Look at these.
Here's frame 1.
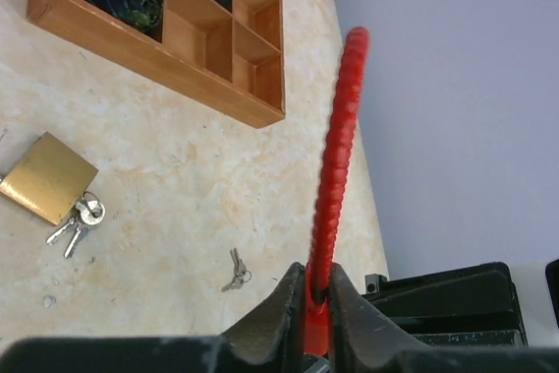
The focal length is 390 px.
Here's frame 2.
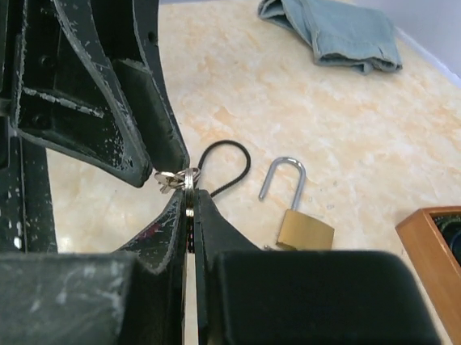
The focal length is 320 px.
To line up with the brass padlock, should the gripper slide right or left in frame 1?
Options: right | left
left
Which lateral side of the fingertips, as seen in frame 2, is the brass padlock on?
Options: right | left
right
